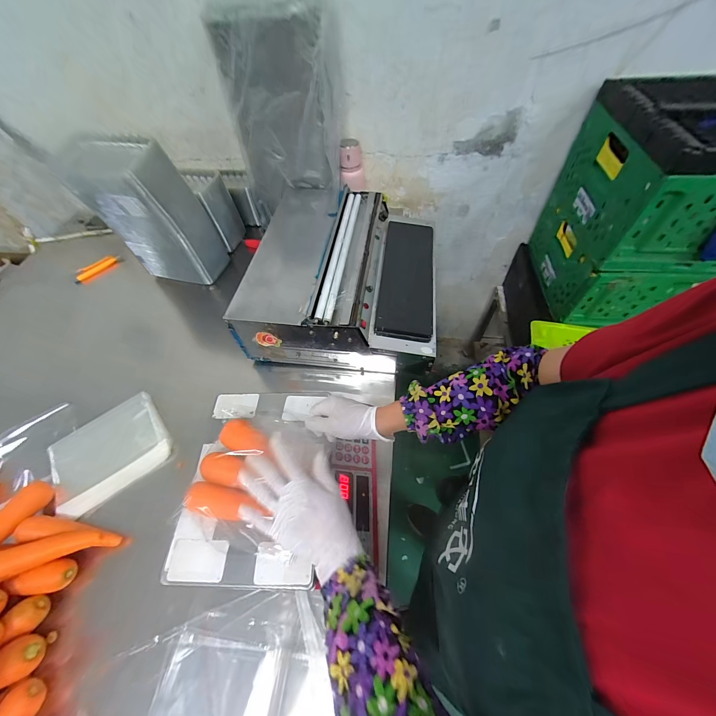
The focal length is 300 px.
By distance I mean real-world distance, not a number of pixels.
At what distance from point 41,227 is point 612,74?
2072 millimetres

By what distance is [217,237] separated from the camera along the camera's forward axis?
2.864 ft

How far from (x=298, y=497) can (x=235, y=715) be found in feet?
1.143

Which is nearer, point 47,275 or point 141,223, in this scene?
point 141,223

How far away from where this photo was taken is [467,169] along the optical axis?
0.855 meters

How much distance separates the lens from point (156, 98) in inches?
34.09

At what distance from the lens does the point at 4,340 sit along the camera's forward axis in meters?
1.106

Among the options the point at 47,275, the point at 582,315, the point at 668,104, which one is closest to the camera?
the point at 668,104

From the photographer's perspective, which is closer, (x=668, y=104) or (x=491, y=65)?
(x=668, y=104)

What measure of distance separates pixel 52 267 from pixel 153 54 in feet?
2.725

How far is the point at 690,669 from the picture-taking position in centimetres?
12.9

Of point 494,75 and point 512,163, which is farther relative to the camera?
point 512,163

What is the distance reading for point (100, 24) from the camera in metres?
0.742

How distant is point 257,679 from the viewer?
437mm

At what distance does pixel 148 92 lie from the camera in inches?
33.77

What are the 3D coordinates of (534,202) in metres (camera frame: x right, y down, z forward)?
(0.549, -0.484, 0.937)

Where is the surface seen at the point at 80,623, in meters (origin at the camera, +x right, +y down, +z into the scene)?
(-0.481, 0.460, 0.522)

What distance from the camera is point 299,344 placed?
0.655m

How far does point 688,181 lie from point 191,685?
1139 millimetres

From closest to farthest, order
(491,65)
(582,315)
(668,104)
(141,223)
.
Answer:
(668,104), (491,65), (141,223), (582,315)

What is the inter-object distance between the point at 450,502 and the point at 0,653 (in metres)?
1.287

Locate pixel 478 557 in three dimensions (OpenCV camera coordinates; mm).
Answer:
(99, 164, 248)

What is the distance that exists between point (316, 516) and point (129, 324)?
1457mm
